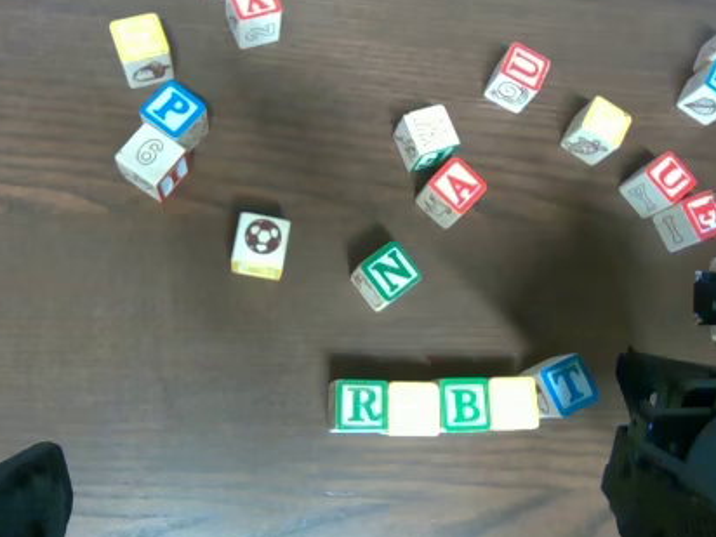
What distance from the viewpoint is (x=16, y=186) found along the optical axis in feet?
1.11

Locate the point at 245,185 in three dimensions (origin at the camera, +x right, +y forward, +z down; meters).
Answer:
(-0.073, 0.366, -0.054)

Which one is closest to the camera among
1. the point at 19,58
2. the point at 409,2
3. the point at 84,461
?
the point at 84,461

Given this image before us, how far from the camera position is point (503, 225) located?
1.297 feet

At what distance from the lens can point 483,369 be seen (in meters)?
0.37

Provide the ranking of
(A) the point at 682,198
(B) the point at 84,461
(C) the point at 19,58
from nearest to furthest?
(B) the point at 84,461, (C) the point at 19,58, (A) the point at 682,198

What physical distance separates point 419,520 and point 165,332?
0.19m

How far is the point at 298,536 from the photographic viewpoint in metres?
0.32

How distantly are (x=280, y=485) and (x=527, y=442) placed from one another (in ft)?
0.52

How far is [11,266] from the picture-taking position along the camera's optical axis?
32.5cm

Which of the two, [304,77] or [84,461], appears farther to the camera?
[304,77]

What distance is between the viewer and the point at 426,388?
32.5 centimetres

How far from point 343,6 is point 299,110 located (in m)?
0.09

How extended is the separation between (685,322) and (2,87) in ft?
1.59

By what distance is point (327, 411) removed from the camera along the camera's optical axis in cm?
34.0

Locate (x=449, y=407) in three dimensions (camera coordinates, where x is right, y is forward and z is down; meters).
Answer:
(0.052, 0.325, 0.080)

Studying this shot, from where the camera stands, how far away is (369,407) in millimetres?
316

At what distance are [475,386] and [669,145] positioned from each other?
261mm

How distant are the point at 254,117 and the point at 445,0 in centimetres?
18.0

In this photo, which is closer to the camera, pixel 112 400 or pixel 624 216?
pixel 112 400

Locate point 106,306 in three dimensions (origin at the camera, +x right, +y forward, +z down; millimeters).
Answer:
(-150, 330, 23)

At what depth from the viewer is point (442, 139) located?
36.9 centimetres
